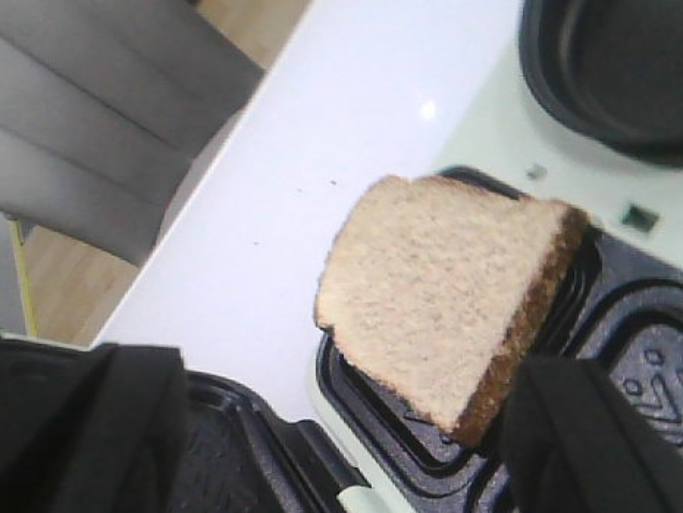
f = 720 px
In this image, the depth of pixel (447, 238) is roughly 29.7 centimeters.
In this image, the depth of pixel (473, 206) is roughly 29.9 centimeters.
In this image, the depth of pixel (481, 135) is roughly 36.7 centimeters.
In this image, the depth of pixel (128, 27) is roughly 123.8 centimeters.
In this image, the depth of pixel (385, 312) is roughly 29.8 centimeters.
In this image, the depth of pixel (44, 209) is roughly 127.9 centimeters.
